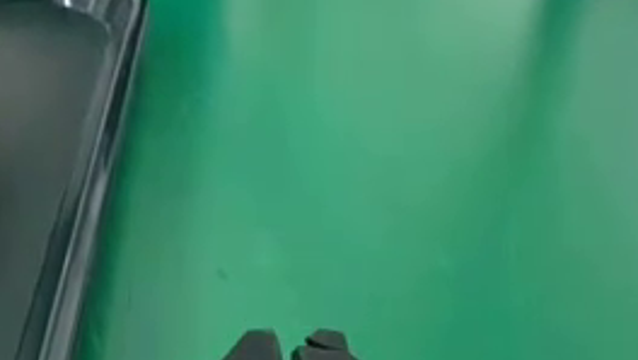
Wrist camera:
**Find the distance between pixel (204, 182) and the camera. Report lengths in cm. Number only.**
34.1

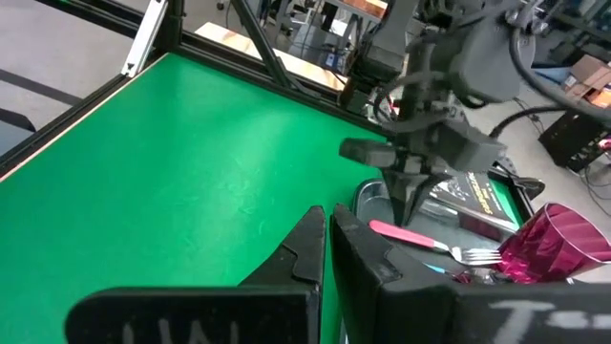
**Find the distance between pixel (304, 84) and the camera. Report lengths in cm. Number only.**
62.8

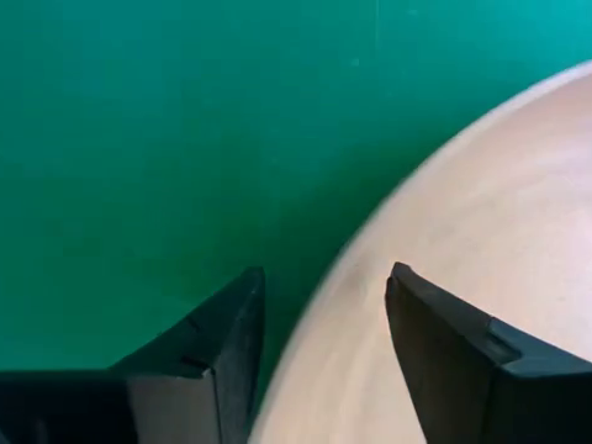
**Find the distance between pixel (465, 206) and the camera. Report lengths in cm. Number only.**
12.1

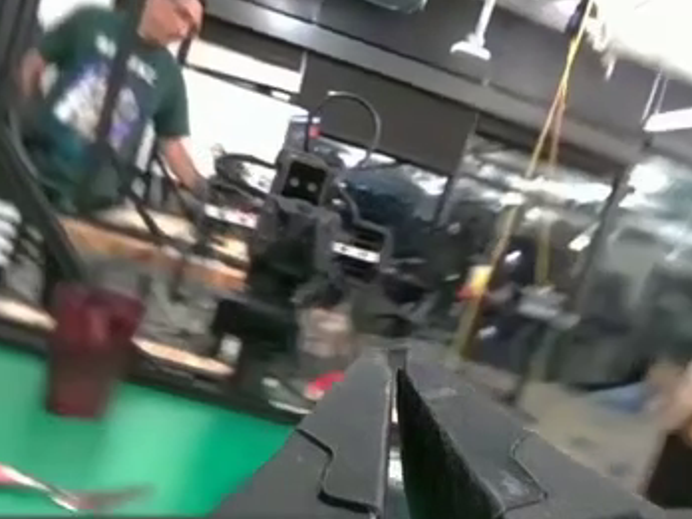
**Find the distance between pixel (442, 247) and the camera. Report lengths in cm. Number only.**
478.2

